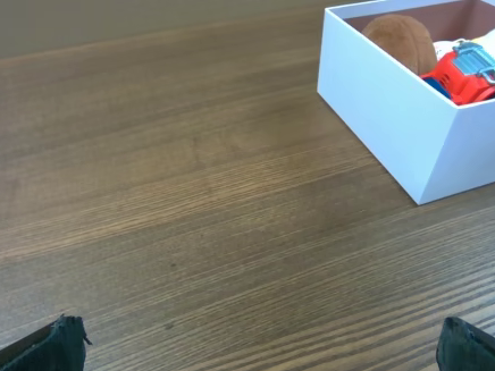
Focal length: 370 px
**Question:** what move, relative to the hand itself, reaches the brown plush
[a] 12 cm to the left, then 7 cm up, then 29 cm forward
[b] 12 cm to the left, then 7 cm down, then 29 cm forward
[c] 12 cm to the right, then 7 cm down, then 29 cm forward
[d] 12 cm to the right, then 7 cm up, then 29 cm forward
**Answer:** d

